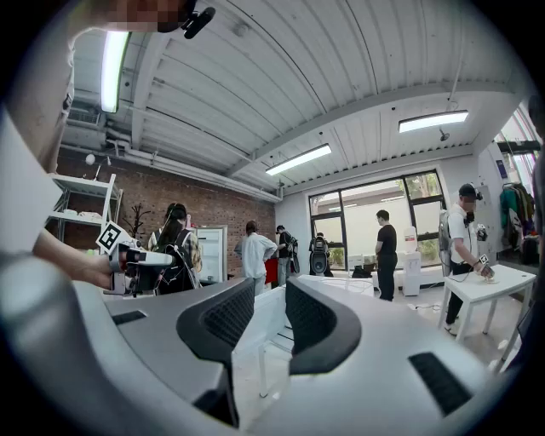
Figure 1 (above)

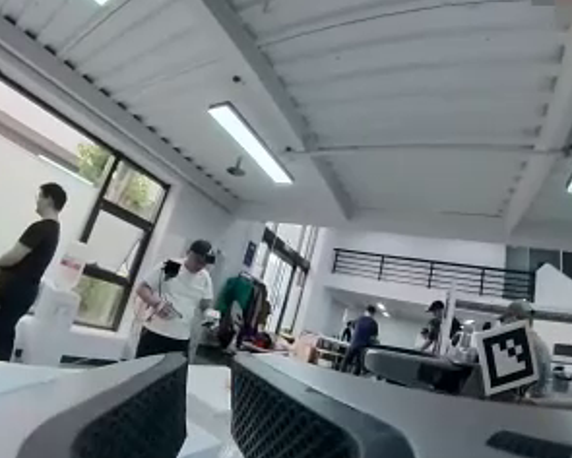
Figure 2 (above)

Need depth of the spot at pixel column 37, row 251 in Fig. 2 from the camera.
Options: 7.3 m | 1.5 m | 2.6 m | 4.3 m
1.5 m

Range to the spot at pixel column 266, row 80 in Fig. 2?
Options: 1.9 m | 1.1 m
1.9 m

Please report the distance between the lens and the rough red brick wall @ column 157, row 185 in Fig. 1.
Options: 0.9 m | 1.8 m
1.8 m

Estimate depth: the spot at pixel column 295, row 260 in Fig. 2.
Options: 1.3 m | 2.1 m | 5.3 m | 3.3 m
5.3 m

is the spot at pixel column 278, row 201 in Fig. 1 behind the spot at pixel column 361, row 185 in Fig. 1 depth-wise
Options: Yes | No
Yes

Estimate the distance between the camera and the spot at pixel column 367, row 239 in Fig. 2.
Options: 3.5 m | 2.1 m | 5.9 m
5.9 m

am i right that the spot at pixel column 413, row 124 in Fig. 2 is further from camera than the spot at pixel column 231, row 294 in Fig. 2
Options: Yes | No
No

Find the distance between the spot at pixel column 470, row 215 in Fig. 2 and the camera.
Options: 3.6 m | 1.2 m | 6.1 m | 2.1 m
3.6 m

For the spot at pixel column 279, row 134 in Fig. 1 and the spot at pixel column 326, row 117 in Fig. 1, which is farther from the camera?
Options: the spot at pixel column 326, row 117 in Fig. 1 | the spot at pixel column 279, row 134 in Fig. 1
the spot at pixel column 279, row 134 in Fig. 1

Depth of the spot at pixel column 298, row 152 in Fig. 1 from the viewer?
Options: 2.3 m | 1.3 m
2.3 m

